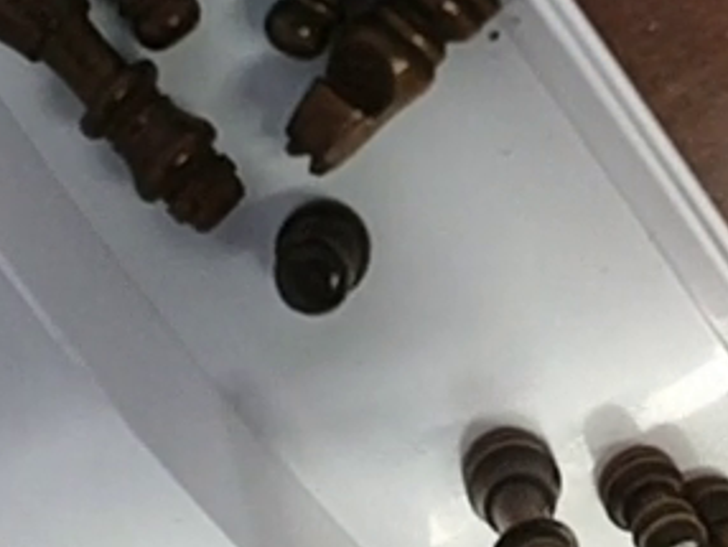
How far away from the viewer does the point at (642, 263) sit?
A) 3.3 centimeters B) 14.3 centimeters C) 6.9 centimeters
B)
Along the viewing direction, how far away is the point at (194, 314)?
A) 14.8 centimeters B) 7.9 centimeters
A)
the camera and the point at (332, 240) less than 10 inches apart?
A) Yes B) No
A)
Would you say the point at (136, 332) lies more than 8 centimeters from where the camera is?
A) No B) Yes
B)
